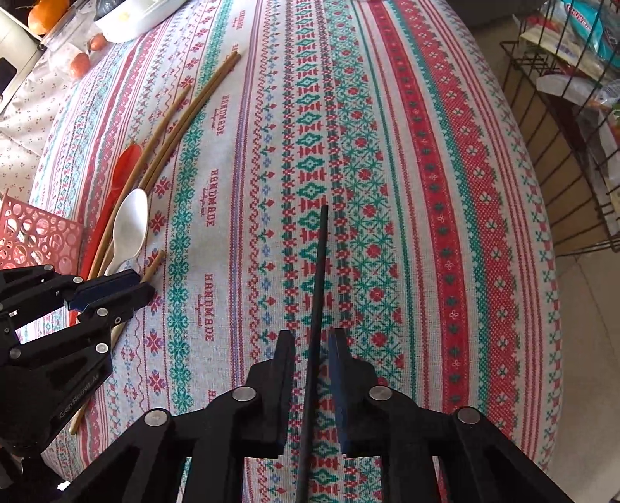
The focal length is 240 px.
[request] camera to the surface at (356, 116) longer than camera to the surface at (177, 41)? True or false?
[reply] false
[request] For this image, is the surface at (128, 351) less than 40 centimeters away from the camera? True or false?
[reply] true
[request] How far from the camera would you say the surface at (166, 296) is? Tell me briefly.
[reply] It's 17.6 centimeters away.
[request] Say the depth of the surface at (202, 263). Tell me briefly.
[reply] Roughly 17.3 centimeters from the viewpoint.
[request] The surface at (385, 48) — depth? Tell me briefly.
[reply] About 16.8 centimeters.
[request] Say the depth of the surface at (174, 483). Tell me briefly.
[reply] The depth is 5.0 centimeters.
